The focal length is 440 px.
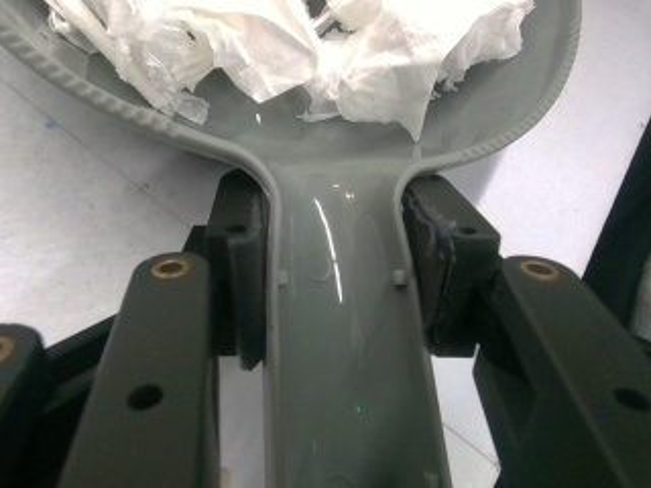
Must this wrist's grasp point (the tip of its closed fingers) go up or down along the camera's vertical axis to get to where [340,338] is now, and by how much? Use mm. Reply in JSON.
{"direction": "down", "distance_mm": 22}

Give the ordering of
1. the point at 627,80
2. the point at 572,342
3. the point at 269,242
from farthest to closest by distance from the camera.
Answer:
the point at 627,80 > the point at 269,242 > the point at 572,342

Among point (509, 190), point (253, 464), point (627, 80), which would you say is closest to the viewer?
point (253, 464)

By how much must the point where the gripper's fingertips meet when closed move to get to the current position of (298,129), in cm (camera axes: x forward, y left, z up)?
(0.7, 0.6, 2.5)

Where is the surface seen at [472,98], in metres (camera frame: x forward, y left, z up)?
(0.124, -0.041, 0.040)

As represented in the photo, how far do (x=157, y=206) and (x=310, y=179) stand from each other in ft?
0.148

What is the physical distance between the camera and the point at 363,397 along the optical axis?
75 mm

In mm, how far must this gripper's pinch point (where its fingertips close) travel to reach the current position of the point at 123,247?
51

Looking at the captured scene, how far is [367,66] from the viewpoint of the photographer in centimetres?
10.8

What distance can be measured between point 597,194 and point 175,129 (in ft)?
0.500

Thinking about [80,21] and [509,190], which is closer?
[80,21]

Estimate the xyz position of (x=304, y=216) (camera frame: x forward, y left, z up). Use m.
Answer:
(0.092, 0.005, 0.006)

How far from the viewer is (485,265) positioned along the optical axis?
0.261 ft

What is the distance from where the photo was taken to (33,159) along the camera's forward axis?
108mm

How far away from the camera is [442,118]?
0.403 feet

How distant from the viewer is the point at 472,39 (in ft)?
0.386

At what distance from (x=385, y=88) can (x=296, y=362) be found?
0.230ft

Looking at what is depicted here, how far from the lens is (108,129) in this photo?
0.383 feet

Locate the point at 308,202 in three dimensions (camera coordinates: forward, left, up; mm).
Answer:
(94, 4, 9)

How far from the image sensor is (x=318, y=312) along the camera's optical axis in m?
0.083

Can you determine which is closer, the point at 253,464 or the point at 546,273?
the point at 546,273

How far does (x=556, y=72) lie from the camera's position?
0.122m

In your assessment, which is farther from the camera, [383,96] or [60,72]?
[383,96]

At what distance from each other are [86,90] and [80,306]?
2.01 inches

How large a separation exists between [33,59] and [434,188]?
0.271 ft

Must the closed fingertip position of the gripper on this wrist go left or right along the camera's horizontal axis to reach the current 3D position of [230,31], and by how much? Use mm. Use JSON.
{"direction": "left", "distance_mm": 21}

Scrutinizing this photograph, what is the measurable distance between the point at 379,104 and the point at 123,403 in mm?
91
